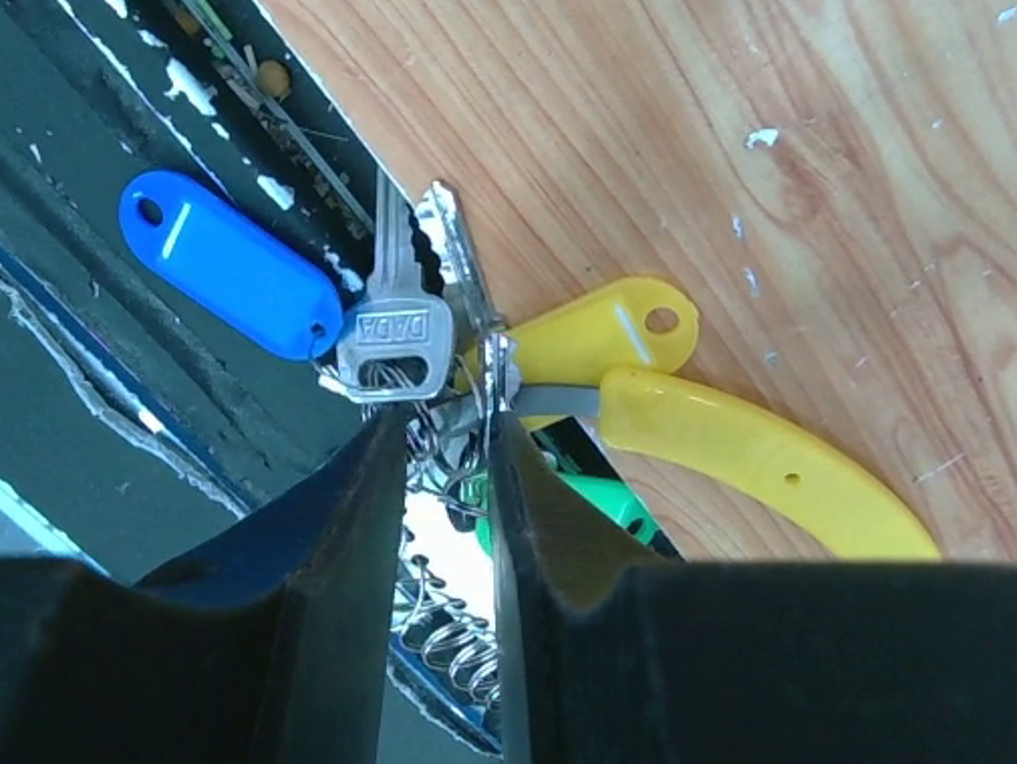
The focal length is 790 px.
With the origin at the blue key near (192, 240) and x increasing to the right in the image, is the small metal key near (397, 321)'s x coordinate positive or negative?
positive

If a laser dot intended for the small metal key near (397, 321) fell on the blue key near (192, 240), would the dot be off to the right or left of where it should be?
left

